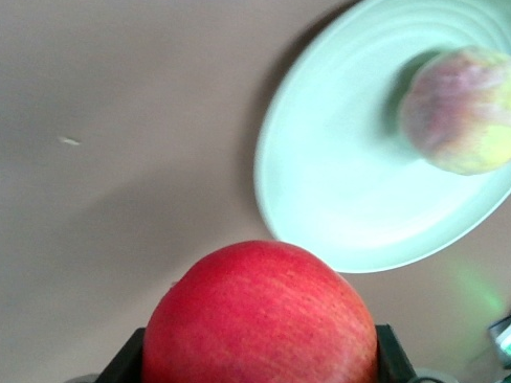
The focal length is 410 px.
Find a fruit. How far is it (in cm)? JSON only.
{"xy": [260, 348], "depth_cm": 11.1}
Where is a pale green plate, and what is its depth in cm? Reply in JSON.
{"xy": [346, 192], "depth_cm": 30.2}
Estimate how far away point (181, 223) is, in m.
0.285
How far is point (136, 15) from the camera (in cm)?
20.5
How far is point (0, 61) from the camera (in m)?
0.199
